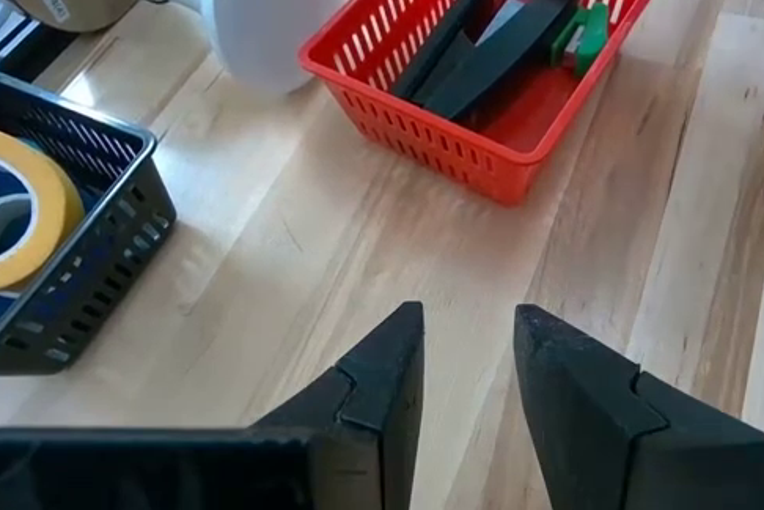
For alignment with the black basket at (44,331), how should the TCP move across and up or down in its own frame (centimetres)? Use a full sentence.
The alignment correction needed for the black basket at (44,331) in the tool frame is 15.8 cm to the left and 4.3 cm down.
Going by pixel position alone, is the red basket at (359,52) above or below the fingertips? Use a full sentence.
The red basket at (359,52) appears above the fingertips in the shot.
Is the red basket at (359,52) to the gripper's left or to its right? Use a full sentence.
In the photo, the red basket at (359,52) is found to the left of the gripper.
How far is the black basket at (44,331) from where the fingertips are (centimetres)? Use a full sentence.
The black basket at (44,331) is located 18.1 cm from the end effector's fingertips.
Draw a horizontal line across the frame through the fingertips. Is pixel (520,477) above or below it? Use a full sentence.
Pixel (520,477) appears below the fingertips in the frame.
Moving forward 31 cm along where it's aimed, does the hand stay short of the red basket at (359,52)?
no
